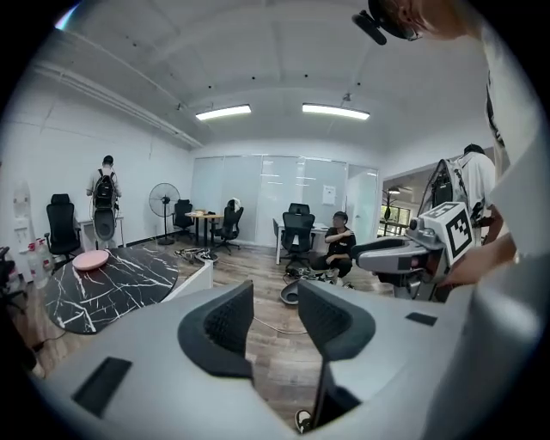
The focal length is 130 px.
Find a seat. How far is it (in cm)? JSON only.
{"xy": [298, 225], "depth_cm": 204.8}
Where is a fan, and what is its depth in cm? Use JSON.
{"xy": [163, 198], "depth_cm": 236.0}
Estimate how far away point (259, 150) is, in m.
3.07
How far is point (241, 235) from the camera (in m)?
3.29
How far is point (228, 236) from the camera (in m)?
2.47
